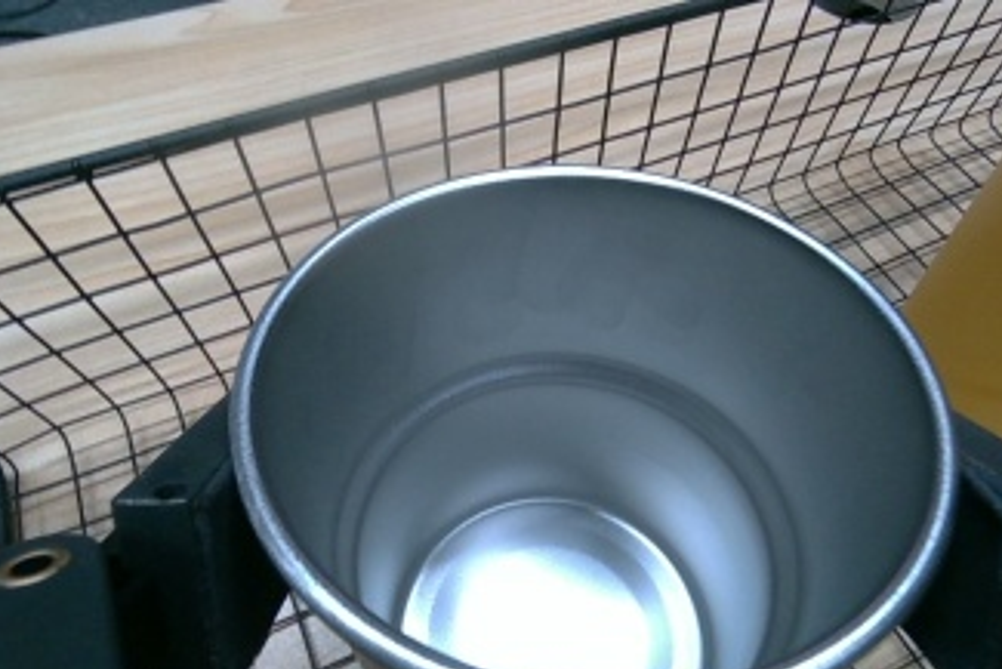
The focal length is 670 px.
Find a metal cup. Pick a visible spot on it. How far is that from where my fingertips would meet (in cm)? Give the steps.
Where the fingertips would meet: pixel (556, 414), depth ≈ 11.4 cm
Metal cup: pixel (593, 445), depth ≈ 12.3 cm
Forward = object depth - fingertip depth = 12.3 - 11.4 = 0.9 cm
Right of the fingertips ≈ 0.8 cm
Down from the fingertips ≈ 0.6 cm
Distance = √(forward² + right² + down²) = √(0.9² + 0.8² + 0.6²) = 1.3 cm
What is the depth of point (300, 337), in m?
0.077
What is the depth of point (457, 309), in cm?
9.8
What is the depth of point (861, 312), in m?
0.077
